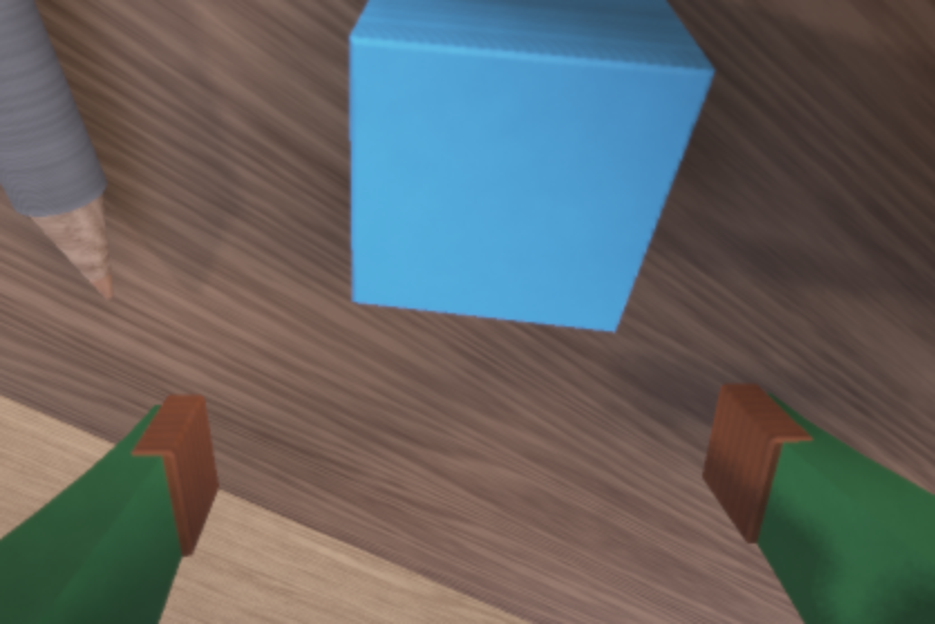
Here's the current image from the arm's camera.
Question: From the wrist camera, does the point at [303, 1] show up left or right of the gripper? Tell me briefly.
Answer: Left.

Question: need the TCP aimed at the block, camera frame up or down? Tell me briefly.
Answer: Up, as the camera sees it.

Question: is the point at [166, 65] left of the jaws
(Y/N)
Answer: Y

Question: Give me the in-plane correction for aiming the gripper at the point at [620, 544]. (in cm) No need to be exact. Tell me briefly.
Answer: Translate 6 cm to the right and 9 cm down.

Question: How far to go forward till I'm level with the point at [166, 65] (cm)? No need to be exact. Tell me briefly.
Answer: Estimated 3 cm.

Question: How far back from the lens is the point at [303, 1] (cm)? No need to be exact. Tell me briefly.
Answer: The camera is 10 cm from the point at [303, 1].

